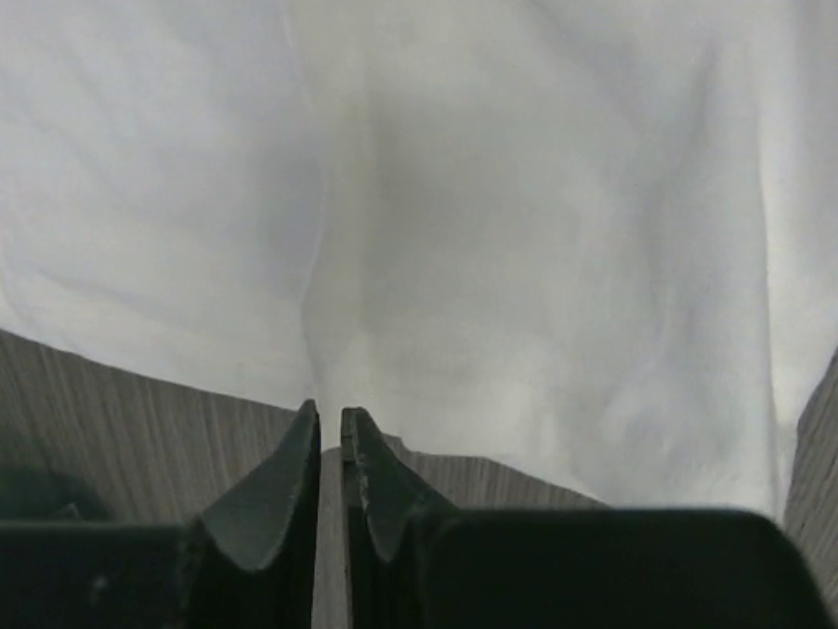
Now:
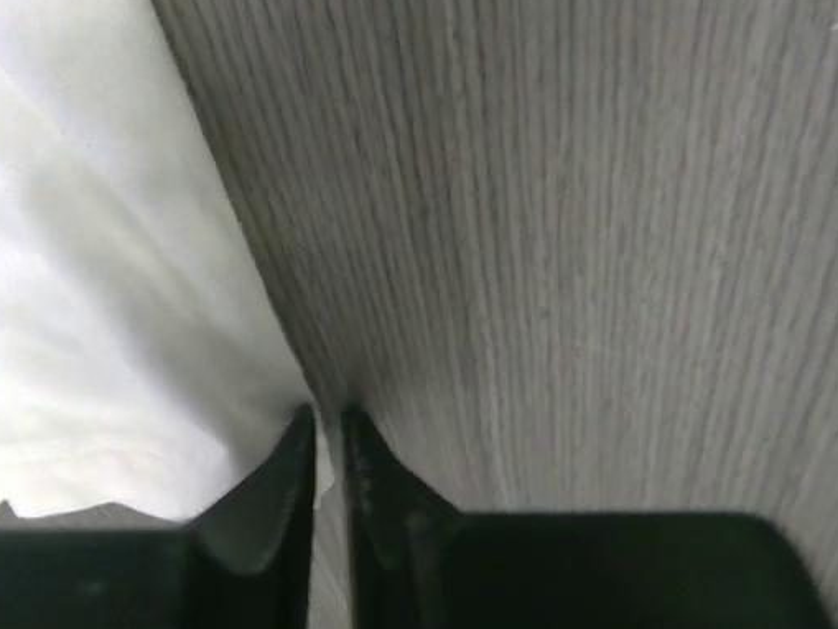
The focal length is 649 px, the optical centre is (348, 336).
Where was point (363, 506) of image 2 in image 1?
on the gripper
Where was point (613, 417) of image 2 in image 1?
out of view
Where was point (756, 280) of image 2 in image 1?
out of view
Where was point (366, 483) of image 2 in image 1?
on the gripper
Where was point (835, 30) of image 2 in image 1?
out of view
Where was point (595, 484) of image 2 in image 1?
out of view
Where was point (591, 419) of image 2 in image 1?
out of view
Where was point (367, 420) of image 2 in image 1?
on the gripper
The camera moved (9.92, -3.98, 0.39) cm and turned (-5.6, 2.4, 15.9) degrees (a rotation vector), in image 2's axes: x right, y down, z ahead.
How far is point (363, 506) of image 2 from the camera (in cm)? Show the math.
In image 1: it moves with the camera, so can't triangulate
Depth ≈ 8.8 cm
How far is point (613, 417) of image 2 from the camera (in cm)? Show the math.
In image 1: out of view, so can't triangulate
Depth ≈ 13.5 cm
